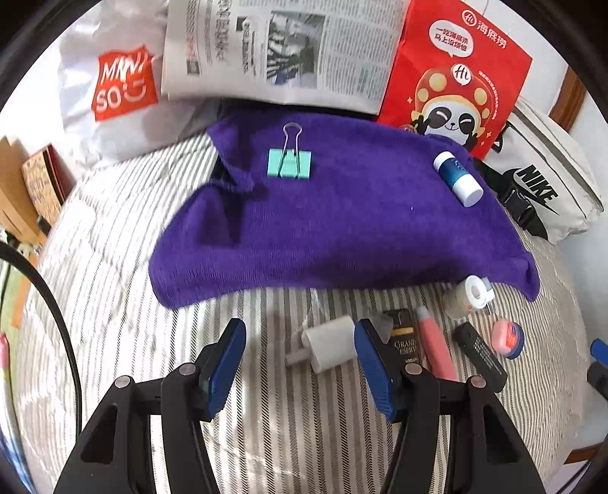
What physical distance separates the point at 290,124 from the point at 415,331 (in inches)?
9.79

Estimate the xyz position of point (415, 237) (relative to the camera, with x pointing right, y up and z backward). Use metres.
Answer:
(0.107, 0.024, -0.198)

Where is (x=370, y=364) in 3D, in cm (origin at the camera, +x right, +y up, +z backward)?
(3.0, -4.3, -8.9)

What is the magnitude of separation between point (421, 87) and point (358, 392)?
0.348 meters

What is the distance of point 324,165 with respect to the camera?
0.765ft

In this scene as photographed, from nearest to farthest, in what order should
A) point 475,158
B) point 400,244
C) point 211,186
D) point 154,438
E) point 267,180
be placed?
1. point 154,438
2. point 211,186
3. point 400,244
4. point 267,180
5. point 475,158

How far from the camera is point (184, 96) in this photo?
143mm

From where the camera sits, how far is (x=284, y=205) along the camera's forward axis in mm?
199

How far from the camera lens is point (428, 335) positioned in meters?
0.145

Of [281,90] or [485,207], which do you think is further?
[485,207]

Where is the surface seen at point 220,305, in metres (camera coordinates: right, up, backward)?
(-0.055, -0.029, -0.152)

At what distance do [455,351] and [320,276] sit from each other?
131 mm

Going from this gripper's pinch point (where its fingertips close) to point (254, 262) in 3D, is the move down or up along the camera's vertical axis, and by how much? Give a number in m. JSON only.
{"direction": "up", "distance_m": 0.036}

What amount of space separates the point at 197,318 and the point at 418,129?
0.352m

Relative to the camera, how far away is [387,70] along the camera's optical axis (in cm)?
20.2

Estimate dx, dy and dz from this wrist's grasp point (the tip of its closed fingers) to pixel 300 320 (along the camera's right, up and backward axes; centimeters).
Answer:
(0.1, -0.3, -2.3)

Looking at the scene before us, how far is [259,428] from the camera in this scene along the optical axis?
0.114m

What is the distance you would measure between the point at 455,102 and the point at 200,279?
0.376 meters

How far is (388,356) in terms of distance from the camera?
0.083 meters

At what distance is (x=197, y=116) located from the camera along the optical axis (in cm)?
24.0

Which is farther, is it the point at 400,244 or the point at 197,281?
the point at 400,244

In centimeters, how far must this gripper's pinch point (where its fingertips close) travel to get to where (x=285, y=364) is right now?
3.1

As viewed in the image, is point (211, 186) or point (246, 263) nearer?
point (246, 263)

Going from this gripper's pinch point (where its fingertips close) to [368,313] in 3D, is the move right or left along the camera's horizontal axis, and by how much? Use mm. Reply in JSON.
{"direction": "right", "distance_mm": 49}

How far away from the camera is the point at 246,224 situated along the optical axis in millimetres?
184

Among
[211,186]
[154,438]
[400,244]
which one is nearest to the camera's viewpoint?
[154,438]

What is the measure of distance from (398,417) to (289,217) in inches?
6.50
